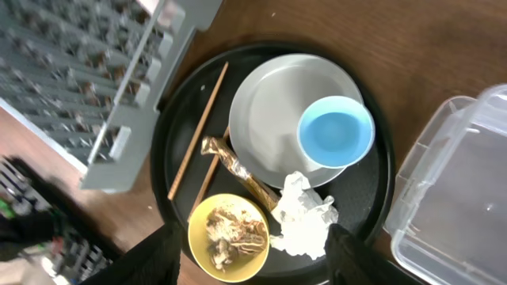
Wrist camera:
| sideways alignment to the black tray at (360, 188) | Right by 144 millimetres. |
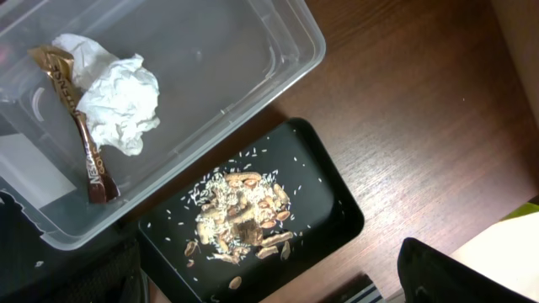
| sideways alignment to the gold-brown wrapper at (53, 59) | Left by 215 millimetres. |
